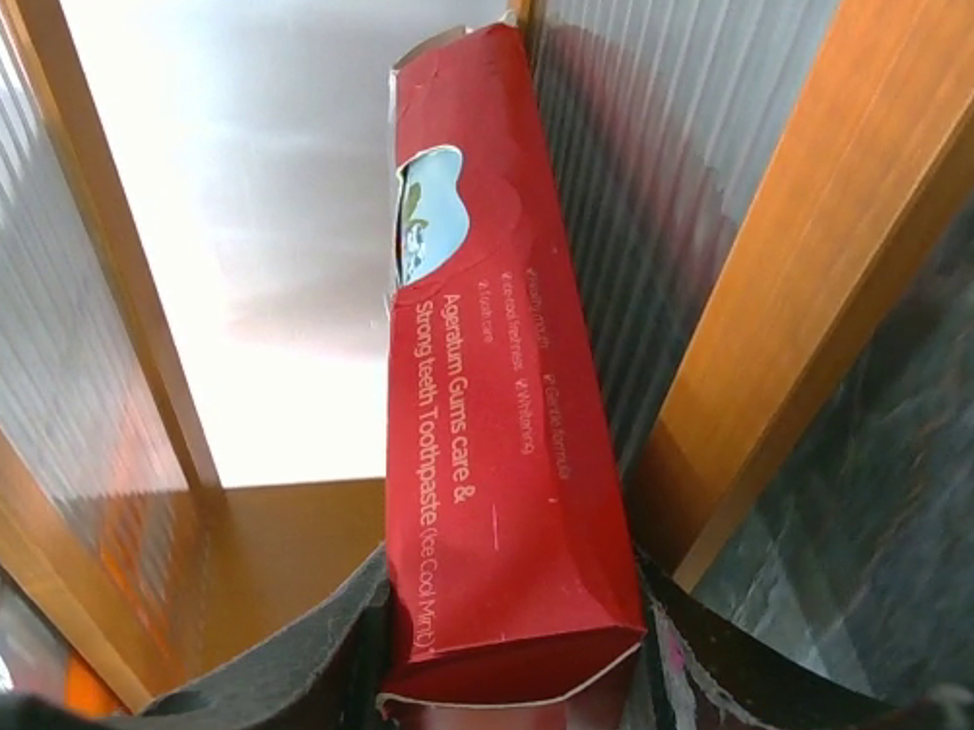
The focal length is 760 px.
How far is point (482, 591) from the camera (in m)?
0.11
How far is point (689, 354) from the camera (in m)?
0.12
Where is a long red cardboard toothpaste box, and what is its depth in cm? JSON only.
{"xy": [519, 630], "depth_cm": 10.4}
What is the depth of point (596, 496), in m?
0.12
